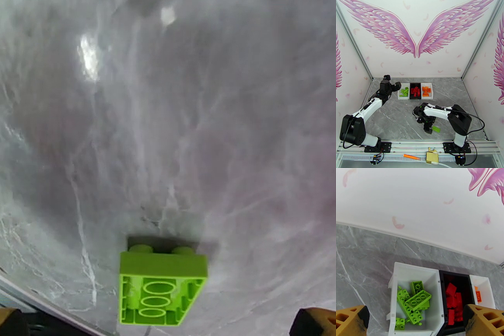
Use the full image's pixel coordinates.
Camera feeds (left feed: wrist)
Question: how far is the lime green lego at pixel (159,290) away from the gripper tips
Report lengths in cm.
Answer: 3.5 centimetres

